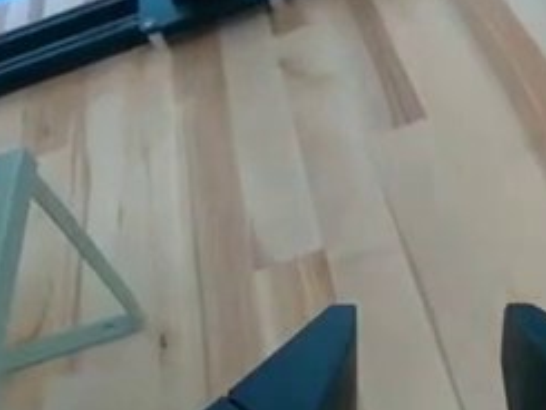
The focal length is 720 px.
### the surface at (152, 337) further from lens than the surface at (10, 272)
Yes

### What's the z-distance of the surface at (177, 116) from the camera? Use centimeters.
56.8cm

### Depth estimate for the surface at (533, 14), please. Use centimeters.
51.0cm

